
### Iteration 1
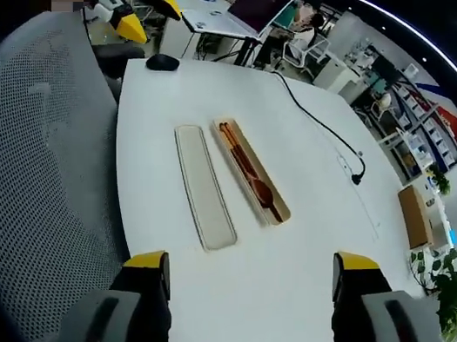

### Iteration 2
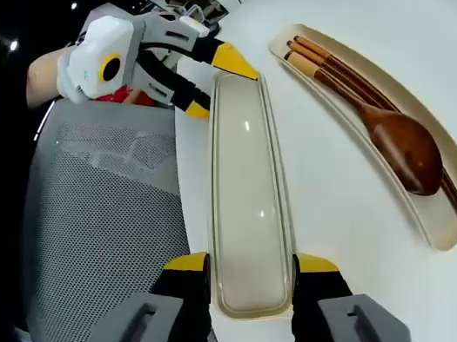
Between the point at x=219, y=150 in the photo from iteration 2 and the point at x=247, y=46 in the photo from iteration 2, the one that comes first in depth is the point at x=219, y=150 in the photo from iteration 2.
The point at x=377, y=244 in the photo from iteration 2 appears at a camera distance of 3 in.
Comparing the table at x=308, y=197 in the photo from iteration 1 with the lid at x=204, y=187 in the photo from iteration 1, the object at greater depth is the table.
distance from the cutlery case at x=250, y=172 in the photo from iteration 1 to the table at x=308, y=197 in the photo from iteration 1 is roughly 6 in
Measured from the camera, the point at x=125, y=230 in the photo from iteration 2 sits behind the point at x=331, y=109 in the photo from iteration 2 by 3 in.
